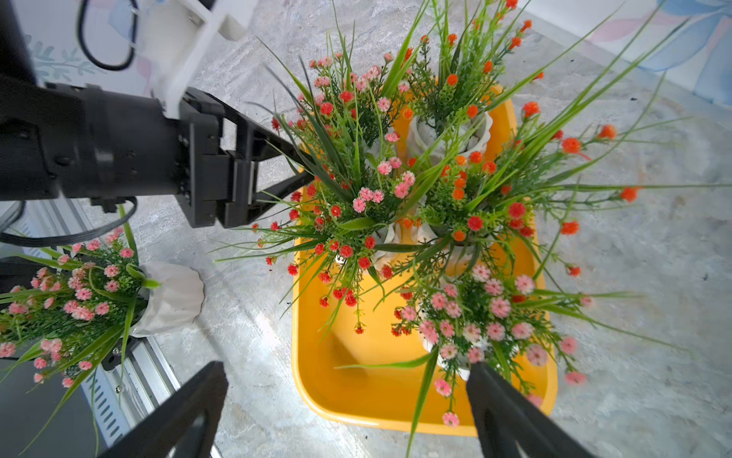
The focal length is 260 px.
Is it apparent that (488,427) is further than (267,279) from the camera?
No

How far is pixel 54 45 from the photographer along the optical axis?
1.565ft

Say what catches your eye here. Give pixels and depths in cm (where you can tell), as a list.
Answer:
- shallow yellow-orange plastic box (357, 391): 30.6 cm
- white ribbed pot (387, 243)

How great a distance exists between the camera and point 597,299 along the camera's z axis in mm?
295

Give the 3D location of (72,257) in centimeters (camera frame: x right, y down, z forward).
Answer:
(-30.1, 2.9, 27.7)

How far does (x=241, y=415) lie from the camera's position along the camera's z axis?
33.4cm

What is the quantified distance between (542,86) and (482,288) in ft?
1.16

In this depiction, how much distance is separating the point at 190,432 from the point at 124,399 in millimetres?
500

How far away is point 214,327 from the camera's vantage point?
36.9cm

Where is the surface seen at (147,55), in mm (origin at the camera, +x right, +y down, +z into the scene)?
(-107, -86, 136)

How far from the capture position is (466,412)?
10.25 inches

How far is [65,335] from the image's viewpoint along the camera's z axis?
269 mm

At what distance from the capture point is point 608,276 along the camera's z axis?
0.980 ft

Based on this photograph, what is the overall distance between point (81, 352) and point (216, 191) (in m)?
0.27

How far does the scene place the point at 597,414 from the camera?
273 millimetres

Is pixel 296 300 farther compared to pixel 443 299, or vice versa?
pixel 296 300

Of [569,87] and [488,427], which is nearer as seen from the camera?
[488,427]

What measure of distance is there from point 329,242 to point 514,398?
149 mm
